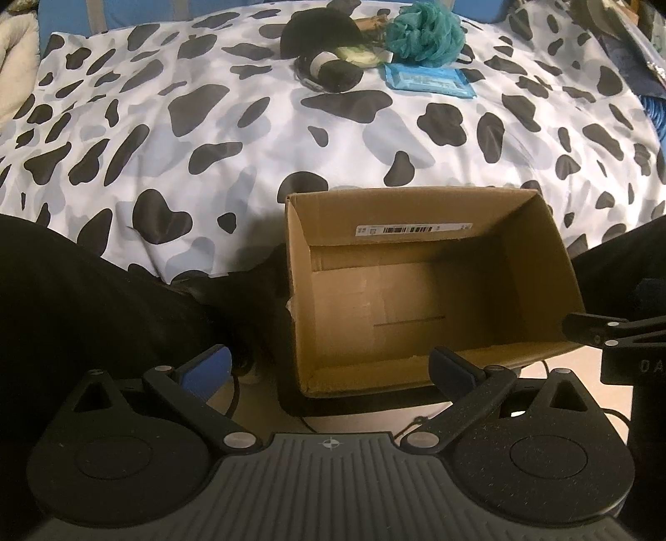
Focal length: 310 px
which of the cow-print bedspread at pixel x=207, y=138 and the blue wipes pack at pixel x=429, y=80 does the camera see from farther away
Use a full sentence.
Between the cow-print bedspread at pixel x=207, y=138 and the blue wipes pack at pixel x=429, y=80, the greater distance from the camera belongs to the blue wipes pack.
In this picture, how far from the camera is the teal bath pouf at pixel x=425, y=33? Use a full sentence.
Measured from the camera, the teal bath pouf at pixel x=425, y=33 is 308 mm away.
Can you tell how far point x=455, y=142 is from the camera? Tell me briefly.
The z-distance from the camera to point x=455, y=142 is 318 mm.
